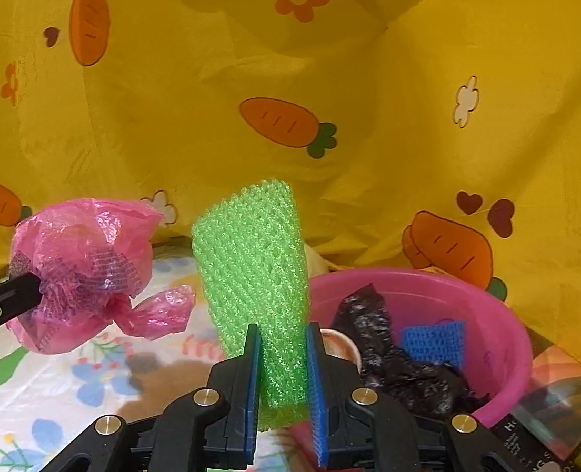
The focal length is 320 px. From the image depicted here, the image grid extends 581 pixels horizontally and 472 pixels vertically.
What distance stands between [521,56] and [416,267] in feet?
1.18

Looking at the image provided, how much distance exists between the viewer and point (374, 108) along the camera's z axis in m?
0.52

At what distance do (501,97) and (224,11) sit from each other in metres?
0.43

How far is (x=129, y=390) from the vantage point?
272 millimetres

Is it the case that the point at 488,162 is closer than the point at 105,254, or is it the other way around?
the point at 105,254

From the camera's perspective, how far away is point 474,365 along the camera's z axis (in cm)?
27.3

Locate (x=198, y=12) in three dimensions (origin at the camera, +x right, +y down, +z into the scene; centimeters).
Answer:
(-15.3, -38.4, 44.2)

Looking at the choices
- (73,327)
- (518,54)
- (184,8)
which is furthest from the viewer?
(184,8)

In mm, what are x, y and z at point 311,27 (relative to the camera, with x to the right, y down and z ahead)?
(35, -340, 449)

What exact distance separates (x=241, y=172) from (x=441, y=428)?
1.721ft

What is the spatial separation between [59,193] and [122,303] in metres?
0.39

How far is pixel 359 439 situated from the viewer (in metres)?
0.06

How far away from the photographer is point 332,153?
56.4cm

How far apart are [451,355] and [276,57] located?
0.50m

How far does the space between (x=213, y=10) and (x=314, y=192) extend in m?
0.38

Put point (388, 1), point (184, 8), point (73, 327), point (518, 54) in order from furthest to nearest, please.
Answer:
1. point (184, 8)
2. point (388, 1)
3. point (518, 54)
4. point (73, 327)

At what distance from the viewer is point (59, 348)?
14.8cm

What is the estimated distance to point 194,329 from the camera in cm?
36.6

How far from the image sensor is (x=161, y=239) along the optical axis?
54.3cm

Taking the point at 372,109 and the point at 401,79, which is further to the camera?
the point at 372,109

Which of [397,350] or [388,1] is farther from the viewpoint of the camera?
[388,1]

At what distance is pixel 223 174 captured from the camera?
0.53 m

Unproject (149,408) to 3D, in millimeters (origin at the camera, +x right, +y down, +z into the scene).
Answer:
(-133, 160, 254)
